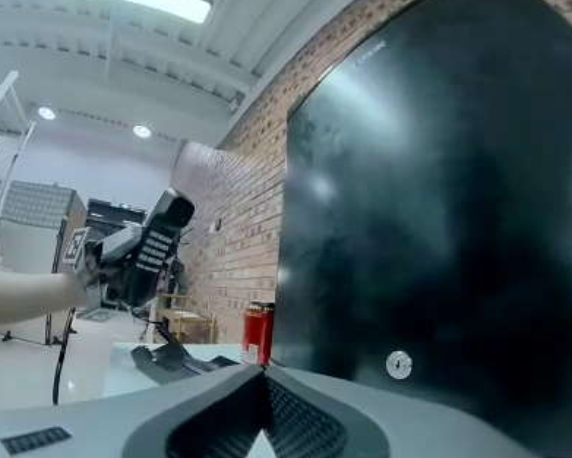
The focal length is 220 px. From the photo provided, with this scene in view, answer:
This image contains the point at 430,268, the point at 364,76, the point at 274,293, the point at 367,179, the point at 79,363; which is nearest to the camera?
the point at 430,268

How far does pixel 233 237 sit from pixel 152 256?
1.183 m

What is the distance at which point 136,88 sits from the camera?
1.704m

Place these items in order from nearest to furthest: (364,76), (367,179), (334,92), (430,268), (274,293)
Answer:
(430,268), (367,179), (364,76), (334,92), (274,293)

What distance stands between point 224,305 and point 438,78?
1.438 meters

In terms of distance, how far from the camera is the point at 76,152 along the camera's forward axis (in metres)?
4.312

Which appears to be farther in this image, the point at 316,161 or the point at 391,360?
the point at 316,161

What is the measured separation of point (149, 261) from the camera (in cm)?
27.4

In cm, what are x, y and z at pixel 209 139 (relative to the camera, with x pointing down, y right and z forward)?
(-102.3, -84.0, 235.8)

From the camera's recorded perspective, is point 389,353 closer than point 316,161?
Yes

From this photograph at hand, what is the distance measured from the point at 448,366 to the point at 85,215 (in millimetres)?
3897

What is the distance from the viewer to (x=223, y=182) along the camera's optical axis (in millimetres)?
1896

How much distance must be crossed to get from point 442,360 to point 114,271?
384 mm

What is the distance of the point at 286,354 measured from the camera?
0.827 feet

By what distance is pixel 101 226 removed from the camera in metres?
4.956

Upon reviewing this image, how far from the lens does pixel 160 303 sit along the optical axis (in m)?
1.929

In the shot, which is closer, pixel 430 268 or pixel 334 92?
pixel 430 268

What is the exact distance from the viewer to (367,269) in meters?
0.189

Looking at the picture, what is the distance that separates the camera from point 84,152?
14.546 feet

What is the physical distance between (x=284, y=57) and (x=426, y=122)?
5.906ft

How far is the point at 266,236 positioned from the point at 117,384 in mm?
954

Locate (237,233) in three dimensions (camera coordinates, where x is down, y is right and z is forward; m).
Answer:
(0.025, -0.311, 1.403)

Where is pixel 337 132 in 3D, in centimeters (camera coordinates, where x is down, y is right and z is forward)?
(-12.0, 6.3, 26.4)
